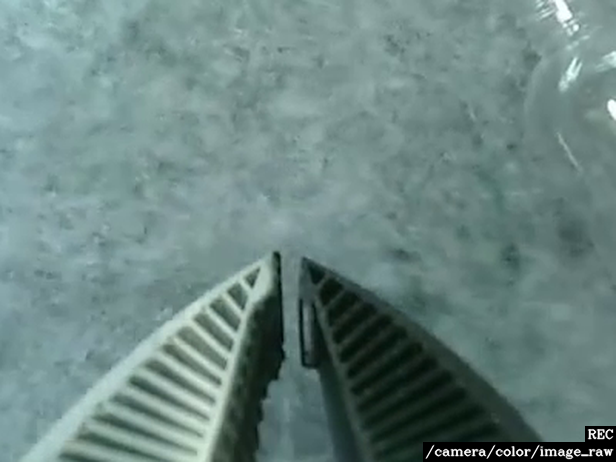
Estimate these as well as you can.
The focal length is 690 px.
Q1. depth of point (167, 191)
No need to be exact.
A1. 6 in

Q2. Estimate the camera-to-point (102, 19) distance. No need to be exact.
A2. 6 in

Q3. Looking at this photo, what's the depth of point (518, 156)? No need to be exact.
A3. 6 in

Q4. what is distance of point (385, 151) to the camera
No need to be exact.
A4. 6 in

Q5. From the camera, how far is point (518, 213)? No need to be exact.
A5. 6 in

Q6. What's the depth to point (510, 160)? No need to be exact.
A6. 6 in

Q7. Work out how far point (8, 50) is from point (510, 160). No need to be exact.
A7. 4 in

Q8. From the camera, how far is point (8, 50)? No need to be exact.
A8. 6 in

